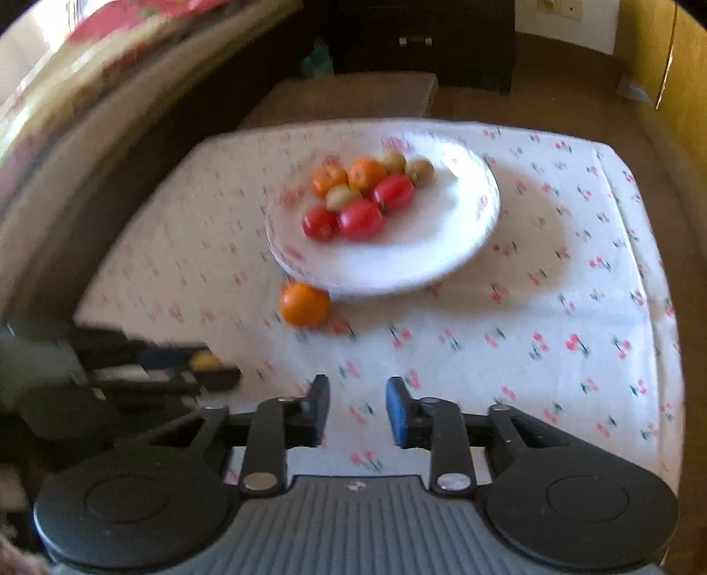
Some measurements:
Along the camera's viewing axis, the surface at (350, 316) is 230 millimeters out.
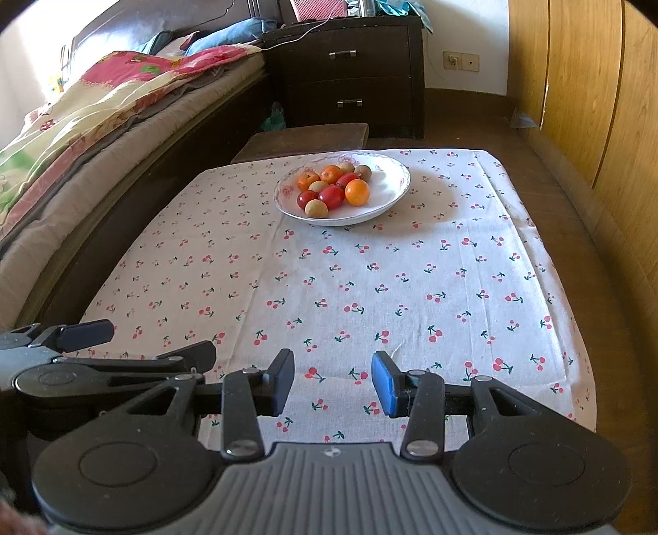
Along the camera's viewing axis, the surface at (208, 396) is 82 millimeters out.
